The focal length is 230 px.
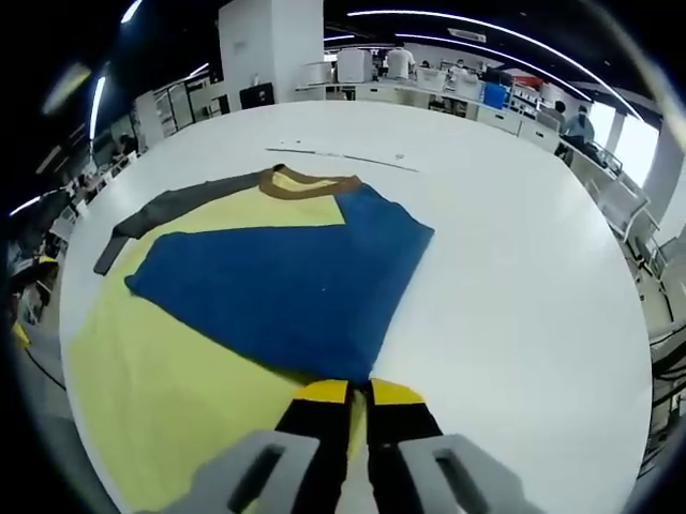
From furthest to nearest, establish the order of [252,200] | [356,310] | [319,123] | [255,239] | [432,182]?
[319,123]
[432,182]
[252,200]
[255,239]
[356,310]

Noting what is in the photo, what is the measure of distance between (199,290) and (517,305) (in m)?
0.260

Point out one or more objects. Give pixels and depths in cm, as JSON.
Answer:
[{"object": "blue sleeve", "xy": [281, 287], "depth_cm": 15.2}]

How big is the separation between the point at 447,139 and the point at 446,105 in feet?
14.755

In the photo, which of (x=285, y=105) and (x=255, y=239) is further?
(x=285, y=105)

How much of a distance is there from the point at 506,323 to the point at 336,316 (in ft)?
0.413

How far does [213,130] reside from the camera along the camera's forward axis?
0.648 meters

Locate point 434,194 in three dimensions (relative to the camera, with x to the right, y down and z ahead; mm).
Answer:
(95, -94, 244)

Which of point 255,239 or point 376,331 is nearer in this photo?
point 376,331

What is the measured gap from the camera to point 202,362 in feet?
0.407

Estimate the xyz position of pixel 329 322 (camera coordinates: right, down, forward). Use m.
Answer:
(-0.015, 0.030, 0.134)

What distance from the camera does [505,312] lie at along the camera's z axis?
0.477ft

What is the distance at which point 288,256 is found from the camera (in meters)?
0.172

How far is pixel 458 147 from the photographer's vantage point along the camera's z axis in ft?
1.210

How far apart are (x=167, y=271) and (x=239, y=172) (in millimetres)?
210

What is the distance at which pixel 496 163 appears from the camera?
0.333 metres

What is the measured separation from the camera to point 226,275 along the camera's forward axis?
0.160 metres

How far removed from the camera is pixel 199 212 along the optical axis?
23.5cm
